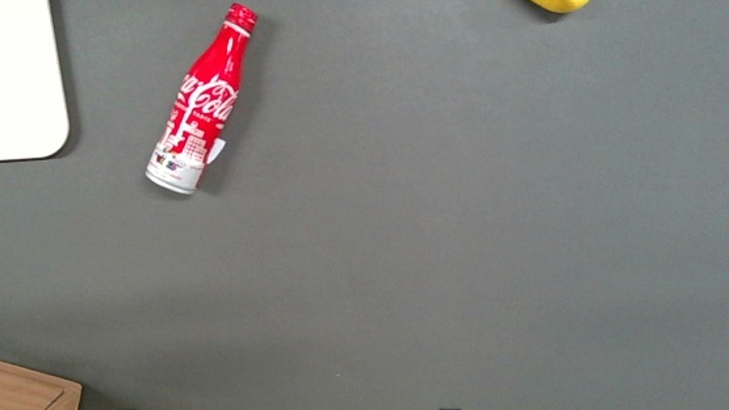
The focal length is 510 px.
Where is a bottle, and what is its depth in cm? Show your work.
Location: (191, 142)
Edges: (171, 189), (246, 7)
Size in the image = sqrt((246 - 171)**2 + (189 - 7)**2) = 197 px
Physical size ~ 19.2 cm
Distance = focal length * physical size / size in the image = 510 * 19.2 / 197 = 49.7 cm
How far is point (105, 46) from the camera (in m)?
0.52
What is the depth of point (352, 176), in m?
0.54
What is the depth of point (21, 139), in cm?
52.8
